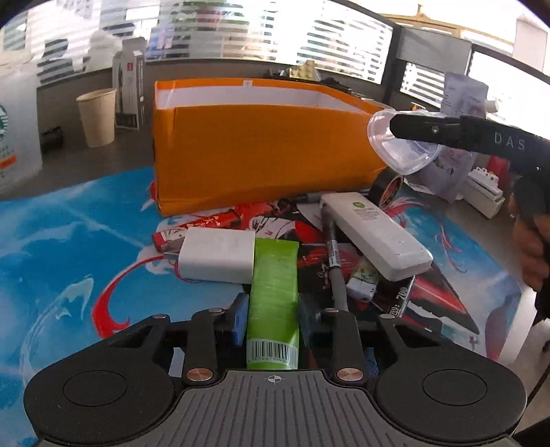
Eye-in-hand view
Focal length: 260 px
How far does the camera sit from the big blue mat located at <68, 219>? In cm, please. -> I'd say 20.2 cm.
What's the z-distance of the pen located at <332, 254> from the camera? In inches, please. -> Approximately 8.1 in.
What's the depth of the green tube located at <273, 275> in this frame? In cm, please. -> About 15.6 cm.
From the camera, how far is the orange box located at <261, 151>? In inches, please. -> Around 8.8 in.
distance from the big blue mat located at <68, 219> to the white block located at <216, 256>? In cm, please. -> They're about 18.1 cm apart.
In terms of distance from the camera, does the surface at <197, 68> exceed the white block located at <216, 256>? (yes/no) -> Yes
